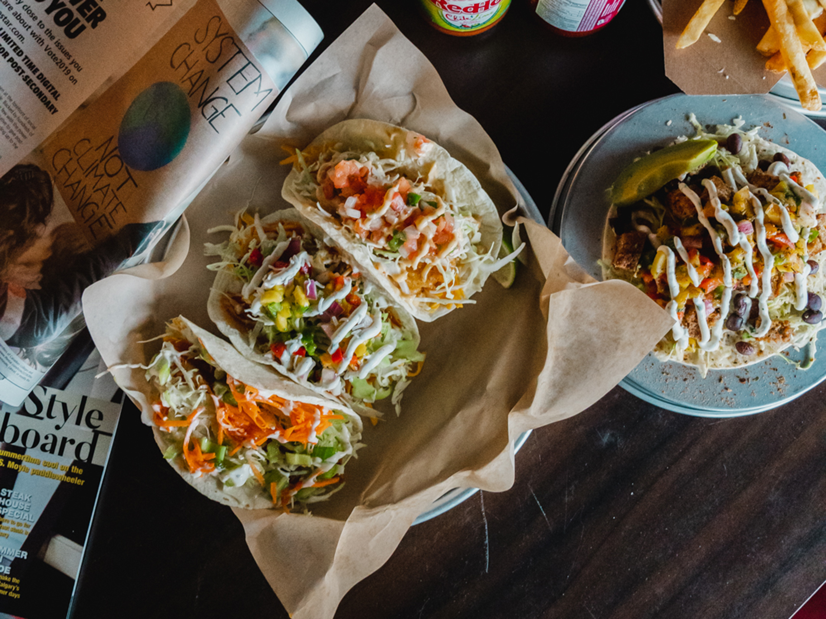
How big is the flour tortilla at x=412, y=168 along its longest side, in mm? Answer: Around 135mm long.
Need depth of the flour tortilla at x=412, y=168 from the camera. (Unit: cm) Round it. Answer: Depth: 37cm.
